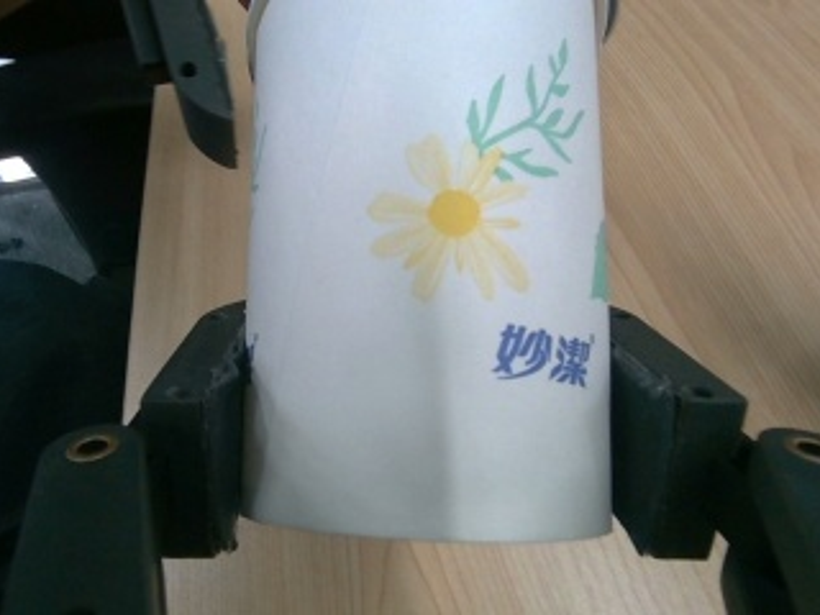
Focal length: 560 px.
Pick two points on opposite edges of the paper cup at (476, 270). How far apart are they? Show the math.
Physical size ≈ 4.9 cm
Edge pixels: (249, 270), (603, 270)
Size in pixels = 603 − 249 = 354 px
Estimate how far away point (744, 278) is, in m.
0.238
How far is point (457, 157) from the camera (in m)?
0.068
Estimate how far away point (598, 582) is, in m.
0.177
